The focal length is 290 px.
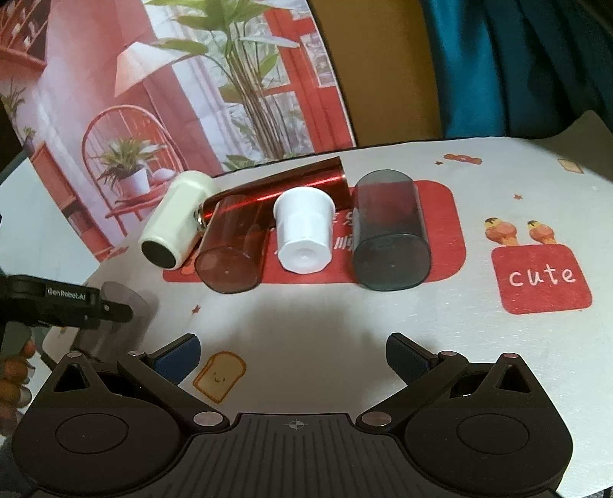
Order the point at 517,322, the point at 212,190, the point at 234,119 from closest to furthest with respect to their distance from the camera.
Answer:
the point at 517,322, the point at 212,190, the point at 234,119

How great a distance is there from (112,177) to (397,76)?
3.076ft

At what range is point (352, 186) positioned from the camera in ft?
1.235

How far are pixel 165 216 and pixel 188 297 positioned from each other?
11.5 centimetres

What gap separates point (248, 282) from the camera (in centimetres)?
27.9

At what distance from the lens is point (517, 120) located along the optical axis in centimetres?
32.8

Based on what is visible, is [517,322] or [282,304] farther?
[282,304]

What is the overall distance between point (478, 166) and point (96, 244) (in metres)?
1.367

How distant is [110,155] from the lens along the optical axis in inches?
30.15

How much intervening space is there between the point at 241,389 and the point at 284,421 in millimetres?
167

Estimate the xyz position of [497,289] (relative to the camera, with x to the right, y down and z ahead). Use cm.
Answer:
(16.1, 1.7, 18.9)

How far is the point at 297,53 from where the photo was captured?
21.47 inches

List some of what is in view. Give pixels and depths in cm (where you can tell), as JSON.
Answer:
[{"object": "printed backdrop", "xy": [172, 95], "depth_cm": 63.3}, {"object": "cream tumbler", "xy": [174, 222], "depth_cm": 34.3}, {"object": "white cup", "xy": [304, 229], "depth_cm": 25.1}, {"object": "red metallic bottle", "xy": [290, 184]}, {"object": "clear red cup", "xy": [233, 245]}, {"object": "white cloth", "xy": [383, 326], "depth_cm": 20.8}]

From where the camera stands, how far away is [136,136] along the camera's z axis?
72.1 centimetres

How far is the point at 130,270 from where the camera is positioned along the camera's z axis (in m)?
0.424

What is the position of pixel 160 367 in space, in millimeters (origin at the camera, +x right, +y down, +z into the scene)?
(-51, 37, 93)

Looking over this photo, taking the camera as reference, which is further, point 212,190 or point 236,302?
point 212,190

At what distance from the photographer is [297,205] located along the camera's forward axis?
0.877 ft
